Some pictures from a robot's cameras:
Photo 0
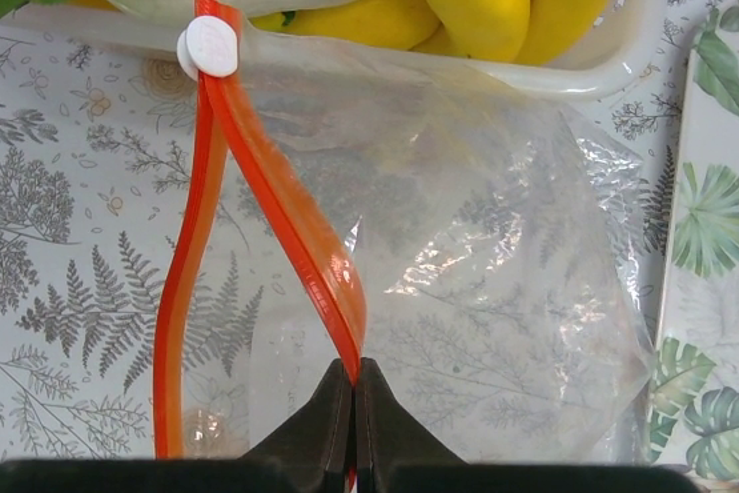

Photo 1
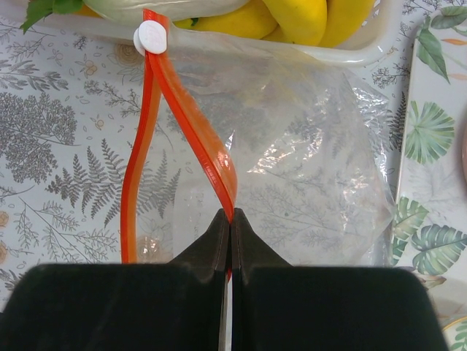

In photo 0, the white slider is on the left.
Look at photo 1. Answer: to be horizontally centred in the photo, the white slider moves right.
